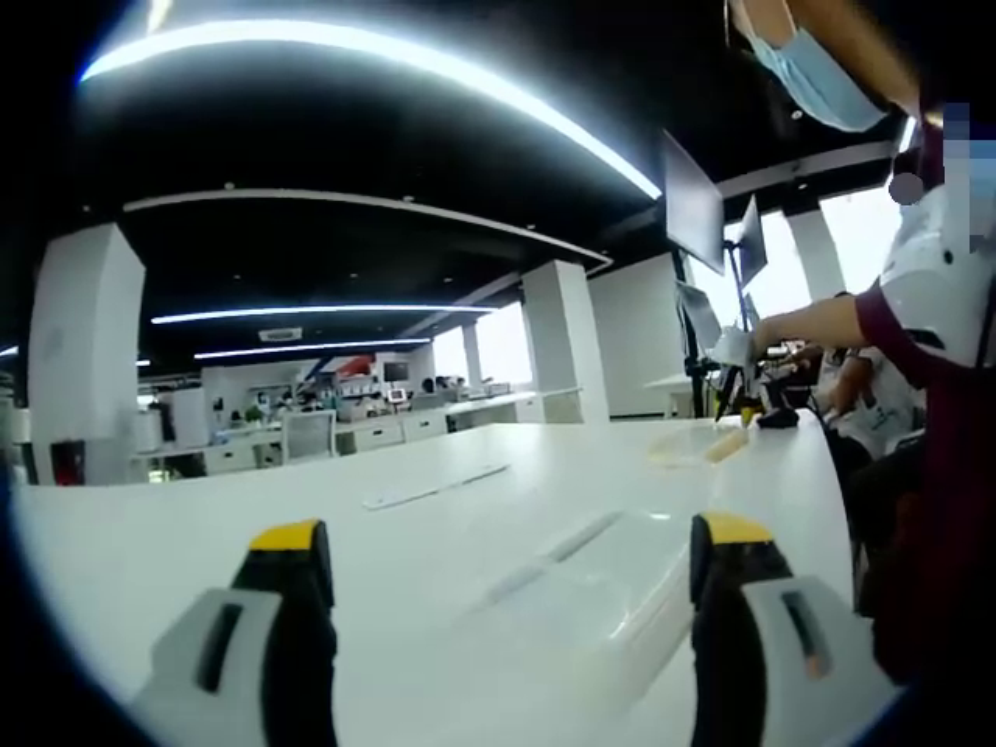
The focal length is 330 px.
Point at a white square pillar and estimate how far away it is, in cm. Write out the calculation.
Pixel: (565, 354)
Edge pixels: (531, 347), (596, 338)
Size in the image = sqrt((596 - 531)**2 + (347 - 338)**2) = 66 px
Real size ~ 102.1 cm
Distance = focal length * real size / size in the image = 330 * 102.1 / 66 = 510.5 cm
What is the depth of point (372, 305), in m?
5.363
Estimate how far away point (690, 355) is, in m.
0.918
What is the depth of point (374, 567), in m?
0.284
